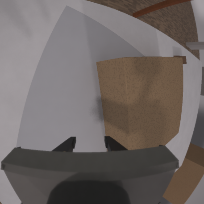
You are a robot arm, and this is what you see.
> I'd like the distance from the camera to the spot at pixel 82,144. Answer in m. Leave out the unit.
0.242
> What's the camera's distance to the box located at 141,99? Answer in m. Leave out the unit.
0.196
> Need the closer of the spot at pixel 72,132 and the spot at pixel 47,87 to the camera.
spot at pixel 47,87
